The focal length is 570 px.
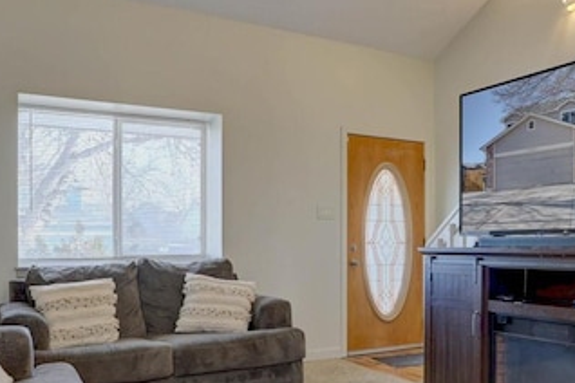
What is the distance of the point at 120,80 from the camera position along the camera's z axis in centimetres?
421

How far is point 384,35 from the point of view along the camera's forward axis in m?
5.17

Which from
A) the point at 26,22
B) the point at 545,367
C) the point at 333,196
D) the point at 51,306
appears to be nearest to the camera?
the point at 545,367

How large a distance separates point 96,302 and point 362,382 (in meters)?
1.90

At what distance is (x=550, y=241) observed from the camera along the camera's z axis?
2916 mm

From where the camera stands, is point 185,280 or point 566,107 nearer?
point 566,107

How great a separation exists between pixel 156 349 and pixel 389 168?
9.67 ft

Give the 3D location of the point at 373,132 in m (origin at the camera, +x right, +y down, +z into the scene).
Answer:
(0.78, -0.51, 5.24)

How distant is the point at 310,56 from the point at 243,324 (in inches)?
95.6

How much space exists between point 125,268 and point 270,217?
1.30 metres

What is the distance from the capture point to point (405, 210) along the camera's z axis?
17.6ft

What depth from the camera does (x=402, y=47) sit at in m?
5.36

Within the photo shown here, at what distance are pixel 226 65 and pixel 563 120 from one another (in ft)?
8.58

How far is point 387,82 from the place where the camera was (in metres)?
5.36

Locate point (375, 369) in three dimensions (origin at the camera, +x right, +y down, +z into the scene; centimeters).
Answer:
(70, 142, 438)

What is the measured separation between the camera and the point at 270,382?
11.4ft

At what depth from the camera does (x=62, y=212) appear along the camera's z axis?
4.12m

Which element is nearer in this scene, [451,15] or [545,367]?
[545,367]

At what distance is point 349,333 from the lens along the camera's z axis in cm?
493

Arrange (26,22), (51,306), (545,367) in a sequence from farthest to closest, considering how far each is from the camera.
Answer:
(26,22)
(51,306)
(545,367)

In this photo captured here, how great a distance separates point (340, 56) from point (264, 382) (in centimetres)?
294

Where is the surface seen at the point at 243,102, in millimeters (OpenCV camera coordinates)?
(-345, -684, 4652)
